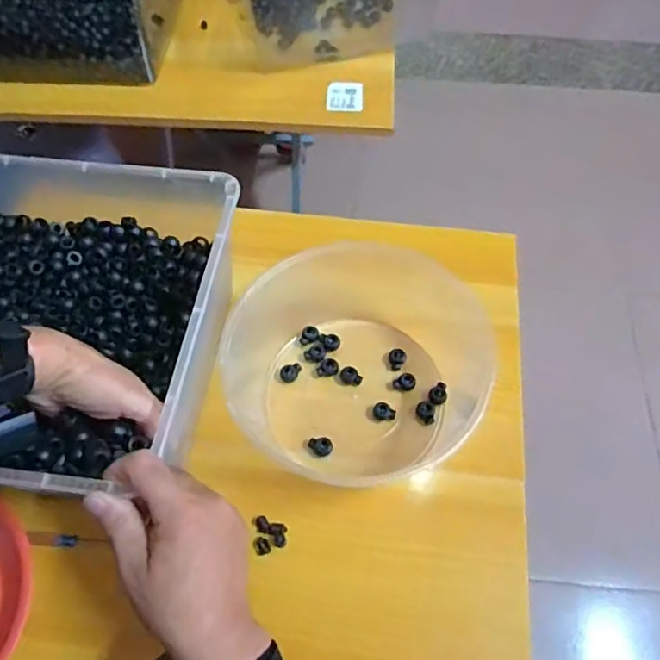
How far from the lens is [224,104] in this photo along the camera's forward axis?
0.822 m

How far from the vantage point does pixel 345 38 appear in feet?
2.835

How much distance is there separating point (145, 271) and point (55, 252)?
95mm

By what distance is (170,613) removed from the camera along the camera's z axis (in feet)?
1.121

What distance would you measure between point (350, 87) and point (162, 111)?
0.896ft

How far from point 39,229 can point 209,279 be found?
0.240 m

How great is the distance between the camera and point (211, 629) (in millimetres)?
349

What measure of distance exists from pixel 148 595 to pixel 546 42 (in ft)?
5.744

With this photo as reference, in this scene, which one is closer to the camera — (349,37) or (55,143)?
(349,37)

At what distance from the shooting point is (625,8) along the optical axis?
2.185 m

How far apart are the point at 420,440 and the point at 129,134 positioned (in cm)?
83.3

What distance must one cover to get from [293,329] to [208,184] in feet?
0.544

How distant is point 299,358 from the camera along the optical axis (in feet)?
1.936

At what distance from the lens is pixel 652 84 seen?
5.029 feet

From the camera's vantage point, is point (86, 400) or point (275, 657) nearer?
point (275, 657)

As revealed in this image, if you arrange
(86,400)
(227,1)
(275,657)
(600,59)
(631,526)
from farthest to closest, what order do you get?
(600,59) → (631,526) → (227,1) → (86,400) → (275,657)

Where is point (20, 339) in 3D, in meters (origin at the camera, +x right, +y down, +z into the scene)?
(-0.205, 0.006, 0.383)

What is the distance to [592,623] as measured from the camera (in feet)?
3.441

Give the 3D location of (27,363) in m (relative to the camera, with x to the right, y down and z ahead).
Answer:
(-0.205, 0.022, 0.391)

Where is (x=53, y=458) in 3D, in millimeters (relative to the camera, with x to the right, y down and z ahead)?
(-211, 98, 442)

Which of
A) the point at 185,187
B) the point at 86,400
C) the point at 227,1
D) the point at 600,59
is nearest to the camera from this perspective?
the point at 86,400

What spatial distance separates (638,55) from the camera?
1.560 metres

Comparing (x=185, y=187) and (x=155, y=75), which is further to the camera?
(x=155, y=75)
